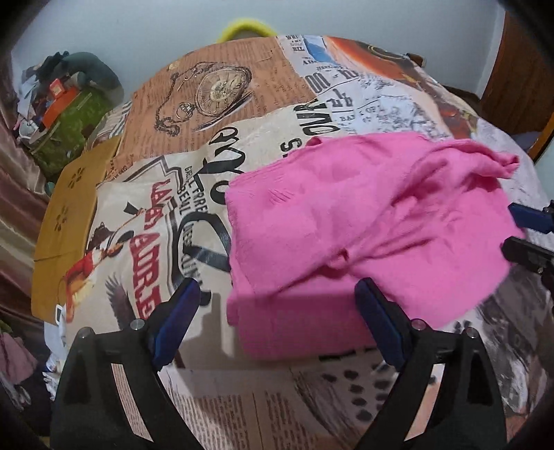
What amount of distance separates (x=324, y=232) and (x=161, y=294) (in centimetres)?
14.3

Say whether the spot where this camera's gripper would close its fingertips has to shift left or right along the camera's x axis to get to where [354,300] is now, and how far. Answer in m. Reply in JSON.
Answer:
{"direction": "right", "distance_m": 0.044}

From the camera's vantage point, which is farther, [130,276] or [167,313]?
[130,276]

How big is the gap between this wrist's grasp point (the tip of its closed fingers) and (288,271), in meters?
0.018

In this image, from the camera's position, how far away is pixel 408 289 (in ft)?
0.336

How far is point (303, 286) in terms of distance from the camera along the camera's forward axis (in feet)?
0.378

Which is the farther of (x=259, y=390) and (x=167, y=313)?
(x=259, y=390)

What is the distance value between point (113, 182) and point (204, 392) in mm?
353

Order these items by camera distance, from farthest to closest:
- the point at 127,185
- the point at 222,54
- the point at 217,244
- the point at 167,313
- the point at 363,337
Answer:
the point at 222,54, the point at 127,185, the point at 217,244, the point at 363,337, the point at 167,313

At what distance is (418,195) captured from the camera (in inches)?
4.97

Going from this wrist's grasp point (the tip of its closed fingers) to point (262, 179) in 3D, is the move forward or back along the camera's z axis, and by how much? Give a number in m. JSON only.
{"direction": "forward", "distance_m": 0.037}

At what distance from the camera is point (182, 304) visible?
0.086m

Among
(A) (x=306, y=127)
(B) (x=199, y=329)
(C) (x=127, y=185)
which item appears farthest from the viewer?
(C) (x=127, y=185)

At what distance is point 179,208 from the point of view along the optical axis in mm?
218

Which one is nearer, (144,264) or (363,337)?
(363,337)

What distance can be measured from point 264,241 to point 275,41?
529 millimetres

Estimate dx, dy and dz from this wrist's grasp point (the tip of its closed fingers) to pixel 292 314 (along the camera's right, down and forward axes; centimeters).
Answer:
(0.9, 1.7, -1.7)

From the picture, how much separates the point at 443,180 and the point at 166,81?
0.560m

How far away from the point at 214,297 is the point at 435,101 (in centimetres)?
36.2

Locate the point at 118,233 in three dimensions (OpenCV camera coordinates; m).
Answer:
(-0.213, 0.013, 0.227)

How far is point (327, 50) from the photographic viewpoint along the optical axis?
0.365 metres

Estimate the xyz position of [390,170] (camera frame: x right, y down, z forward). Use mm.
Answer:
(77, -37, 127)

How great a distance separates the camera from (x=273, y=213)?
0.453 ft

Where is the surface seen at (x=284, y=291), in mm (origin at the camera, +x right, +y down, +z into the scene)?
(4, 38, 115)

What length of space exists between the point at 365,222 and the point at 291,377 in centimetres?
11.0

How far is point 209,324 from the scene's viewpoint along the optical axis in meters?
0.139

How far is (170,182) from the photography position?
0.302m
